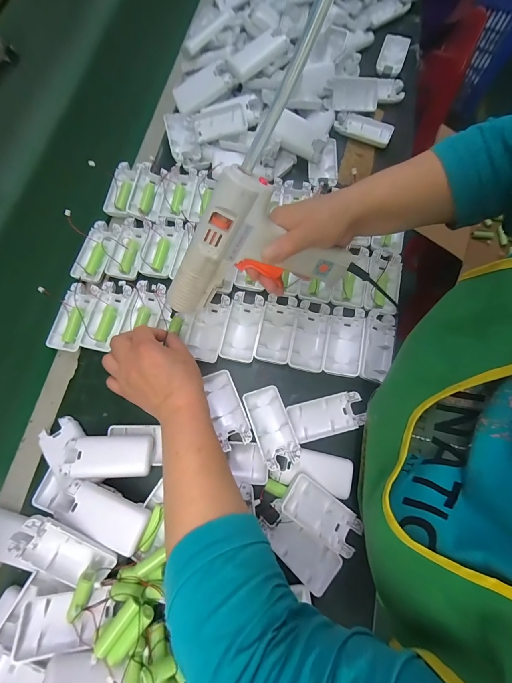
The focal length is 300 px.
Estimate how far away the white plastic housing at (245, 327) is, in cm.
41.2
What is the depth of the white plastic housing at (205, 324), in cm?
41.2
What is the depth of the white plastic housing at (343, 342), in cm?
39.6
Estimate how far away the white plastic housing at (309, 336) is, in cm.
40.8
